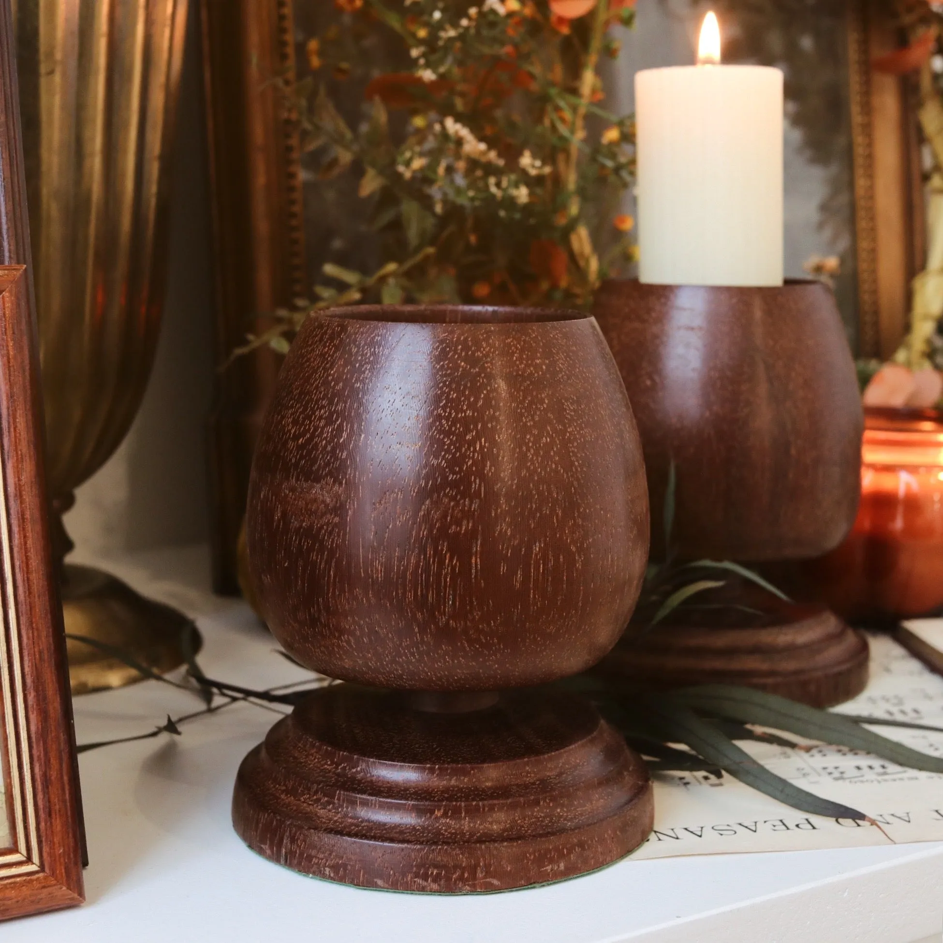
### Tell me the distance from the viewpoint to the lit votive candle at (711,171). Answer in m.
0.627 meters

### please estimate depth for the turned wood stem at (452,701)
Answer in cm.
54.5 centimeters

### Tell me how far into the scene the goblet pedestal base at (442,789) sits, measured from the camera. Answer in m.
0.513 meters

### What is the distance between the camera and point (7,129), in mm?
491 millimeters

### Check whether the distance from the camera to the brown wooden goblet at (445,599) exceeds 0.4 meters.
yep

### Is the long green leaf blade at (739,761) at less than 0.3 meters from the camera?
nope

